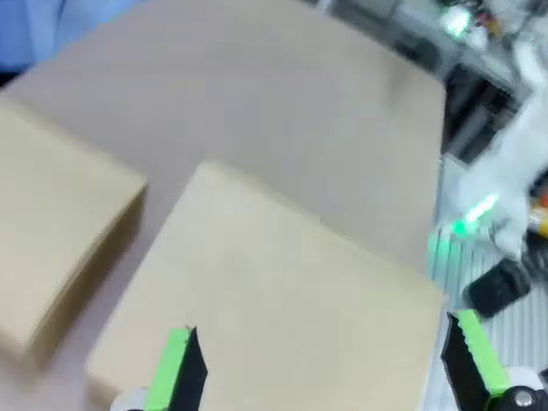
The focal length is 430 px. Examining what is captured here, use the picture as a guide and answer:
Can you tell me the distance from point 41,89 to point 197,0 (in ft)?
1.258

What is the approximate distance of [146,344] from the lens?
0.926ft

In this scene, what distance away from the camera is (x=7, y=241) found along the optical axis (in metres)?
0.277

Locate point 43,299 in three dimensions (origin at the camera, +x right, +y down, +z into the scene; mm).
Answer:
(-160, 63, 266)

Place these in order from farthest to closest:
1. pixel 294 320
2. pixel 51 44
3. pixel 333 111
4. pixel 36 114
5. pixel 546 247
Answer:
pixel 546 247
pixel 333 111
pixel 51 44
pixel 36 114
pixel 294 320

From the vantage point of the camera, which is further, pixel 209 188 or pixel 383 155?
pixel 383 155

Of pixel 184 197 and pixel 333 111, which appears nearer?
pixel 184 197

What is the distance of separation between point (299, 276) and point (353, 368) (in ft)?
0.302

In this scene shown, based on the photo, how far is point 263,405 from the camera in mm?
288

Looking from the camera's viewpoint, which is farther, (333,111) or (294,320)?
(333,111)

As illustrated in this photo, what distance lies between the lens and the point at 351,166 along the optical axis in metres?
0.613

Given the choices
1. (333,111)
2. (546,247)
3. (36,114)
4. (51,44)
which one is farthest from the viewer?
(546,247)

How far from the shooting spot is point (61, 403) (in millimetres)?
304

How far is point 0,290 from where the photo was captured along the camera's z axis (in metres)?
0.256

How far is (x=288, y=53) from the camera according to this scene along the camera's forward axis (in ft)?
2.436

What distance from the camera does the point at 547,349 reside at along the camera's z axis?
0.737 metres

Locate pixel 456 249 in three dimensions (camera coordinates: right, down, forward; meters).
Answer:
(0.362, 0.085, 0.806)

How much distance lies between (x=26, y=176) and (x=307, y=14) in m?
0.731

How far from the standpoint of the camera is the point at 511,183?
2.551 ft

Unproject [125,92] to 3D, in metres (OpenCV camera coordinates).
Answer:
(-0.197, -0.150, 0.541)

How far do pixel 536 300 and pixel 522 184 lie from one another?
0.862ft

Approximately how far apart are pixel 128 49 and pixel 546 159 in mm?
758

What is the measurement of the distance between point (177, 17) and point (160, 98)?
228 mm
